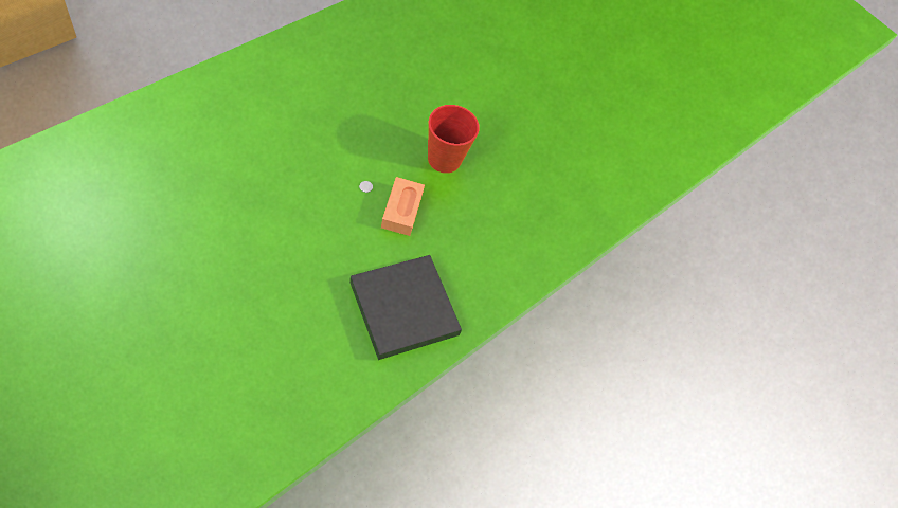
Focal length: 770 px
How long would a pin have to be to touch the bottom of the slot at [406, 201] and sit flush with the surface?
~0.006 m
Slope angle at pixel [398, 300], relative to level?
~0 degrees
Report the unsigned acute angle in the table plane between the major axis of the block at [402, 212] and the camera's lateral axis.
~77 degrees
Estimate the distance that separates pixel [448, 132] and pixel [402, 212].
~0.160 m
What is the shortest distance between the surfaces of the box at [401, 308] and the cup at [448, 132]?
~0.157 m
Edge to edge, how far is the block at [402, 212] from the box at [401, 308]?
~0.048 m
